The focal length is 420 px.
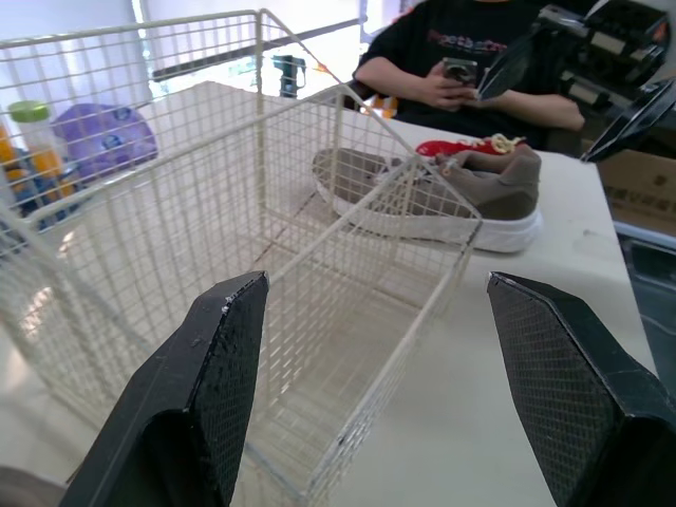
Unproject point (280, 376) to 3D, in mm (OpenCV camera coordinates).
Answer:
(-45, 94, 318)

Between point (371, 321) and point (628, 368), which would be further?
point (371, 321)

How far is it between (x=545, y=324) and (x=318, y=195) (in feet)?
1.49

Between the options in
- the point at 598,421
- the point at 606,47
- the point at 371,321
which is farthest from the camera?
the point at 371,321

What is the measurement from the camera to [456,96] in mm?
899

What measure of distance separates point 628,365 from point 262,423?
26.6cm

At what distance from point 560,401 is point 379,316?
0.31 meters

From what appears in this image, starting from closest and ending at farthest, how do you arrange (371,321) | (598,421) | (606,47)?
1. (598,421)
2. (606,47)
3. (371,321)

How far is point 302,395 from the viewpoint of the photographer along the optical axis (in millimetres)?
308

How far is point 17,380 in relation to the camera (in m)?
0.30

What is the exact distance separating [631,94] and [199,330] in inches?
11.14

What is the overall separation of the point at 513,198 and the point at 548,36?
218mm

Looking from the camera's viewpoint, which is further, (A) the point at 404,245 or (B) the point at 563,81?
(A) the point at 404,245

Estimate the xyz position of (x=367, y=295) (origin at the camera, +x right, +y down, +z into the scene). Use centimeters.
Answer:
(2.6, 4.0, 39.2)

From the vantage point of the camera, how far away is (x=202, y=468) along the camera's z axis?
62 mm

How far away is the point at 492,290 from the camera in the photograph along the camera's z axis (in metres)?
0.10

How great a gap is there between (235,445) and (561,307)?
6.3 centimetres

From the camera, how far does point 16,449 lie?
0.27 meters

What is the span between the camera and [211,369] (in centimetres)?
6.4

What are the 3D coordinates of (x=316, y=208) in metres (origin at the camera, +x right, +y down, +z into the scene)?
(-0.028, -0.052, 0.494)

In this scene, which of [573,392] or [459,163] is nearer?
[573,392]

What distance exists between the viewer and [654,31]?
0.23m

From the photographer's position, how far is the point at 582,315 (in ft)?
0.23
